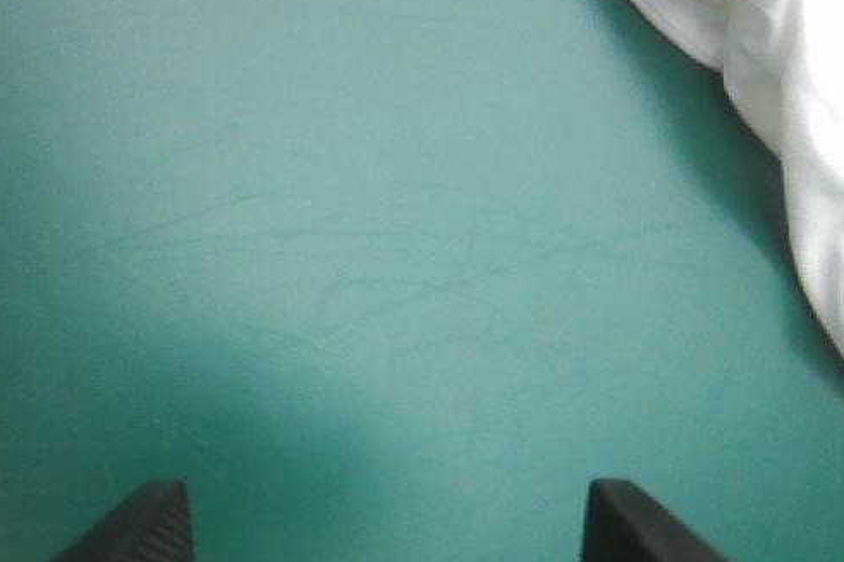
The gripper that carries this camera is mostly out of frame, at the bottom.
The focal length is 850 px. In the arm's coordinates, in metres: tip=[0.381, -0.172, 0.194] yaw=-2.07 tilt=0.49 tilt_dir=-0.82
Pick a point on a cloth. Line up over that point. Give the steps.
Cloth: at (824, 36)
Spot straight below the gripper: (324, 474)
Offset right in the image ≈ 0.144 m
Offset up in the image ≈ 0.120 m
Image right, in the arm's axes = (cos(yaw), sin(yaw)) = (cos(-2.07), sin(-2.07)) = (-0.479, -0.878)
Image up, in the arm's axes = (-sin(yaw), cos(yaw)) = (0.878, -0.479)
Move = offset right × image right + offset up × image up = 0.144 × (-0.479, -0.878) + 0.120 × (0.878, -0.479) = (0.036, -0.184) m
Target = tip + move = (0.381, -0.172) + (0.036, -0.184) = (0.417, -0.356) m
Length of the move = √(0.036² + (-0.184)²) = 0.187 m
Lined up already (within 0.02 m)? 0.187 ≥ 0.02, so no
